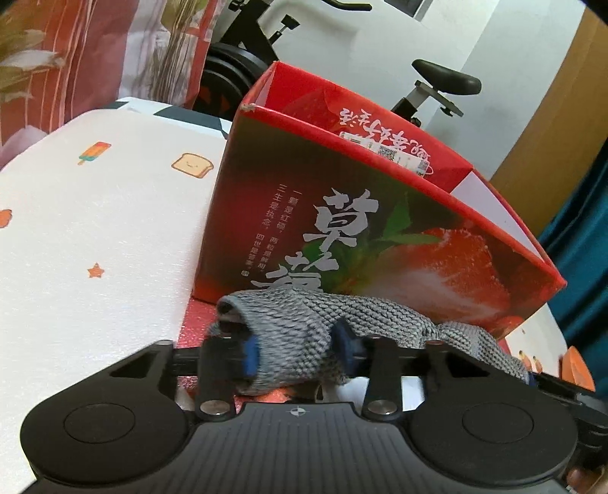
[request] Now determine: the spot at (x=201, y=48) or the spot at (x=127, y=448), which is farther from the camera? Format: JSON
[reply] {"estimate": "spot at (x=201, y=48)"}
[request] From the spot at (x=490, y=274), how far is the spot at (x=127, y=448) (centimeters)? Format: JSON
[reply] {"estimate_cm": 20.7}
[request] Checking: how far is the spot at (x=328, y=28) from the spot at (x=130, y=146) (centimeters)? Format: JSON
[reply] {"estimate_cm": 99.1}
